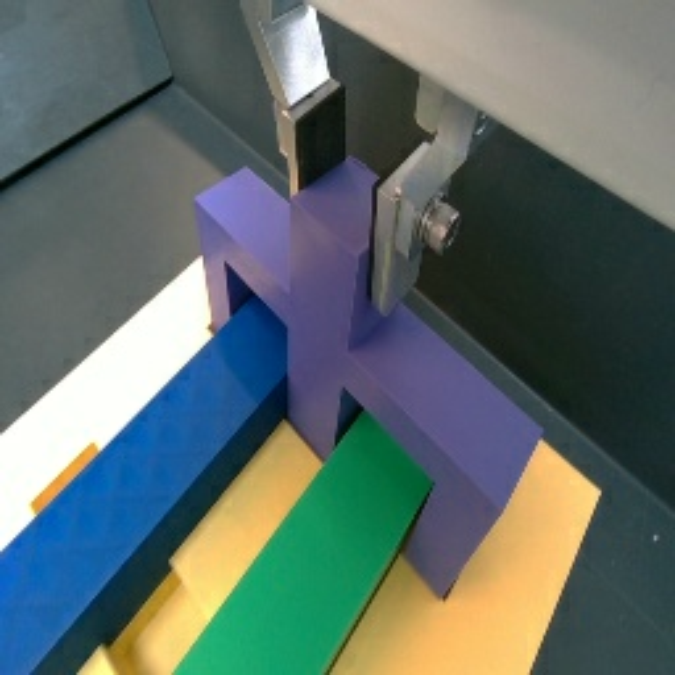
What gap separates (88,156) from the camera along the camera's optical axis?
383mm

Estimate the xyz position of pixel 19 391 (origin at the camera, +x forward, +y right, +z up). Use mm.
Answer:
(274, -209, -28)

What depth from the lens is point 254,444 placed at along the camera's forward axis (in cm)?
19.5

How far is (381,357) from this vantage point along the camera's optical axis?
0.160 m

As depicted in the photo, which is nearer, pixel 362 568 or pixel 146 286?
pixel 362 568

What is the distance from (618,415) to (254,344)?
21.8cm

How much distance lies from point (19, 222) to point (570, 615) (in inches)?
17.71

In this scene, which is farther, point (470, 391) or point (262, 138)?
point (262, 138)

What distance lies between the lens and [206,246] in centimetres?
21.4

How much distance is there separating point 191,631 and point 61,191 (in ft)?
1.037

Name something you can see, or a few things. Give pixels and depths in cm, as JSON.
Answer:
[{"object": "green bar", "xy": [317, 568], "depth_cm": 15.0}, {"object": "blue bar", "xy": [133, 518], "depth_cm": 16.0}]

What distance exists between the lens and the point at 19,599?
5.76 inches

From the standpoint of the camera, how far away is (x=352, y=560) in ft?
0.495

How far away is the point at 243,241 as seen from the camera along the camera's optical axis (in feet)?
0.620

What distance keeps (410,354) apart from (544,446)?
93 millimetres

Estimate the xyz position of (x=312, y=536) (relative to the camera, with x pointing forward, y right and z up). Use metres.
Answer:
(0.154, -0.007, -0.056)

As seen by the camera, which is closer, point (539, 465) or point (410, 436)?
point (410, 436)

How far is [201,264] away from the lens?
9.88 inches
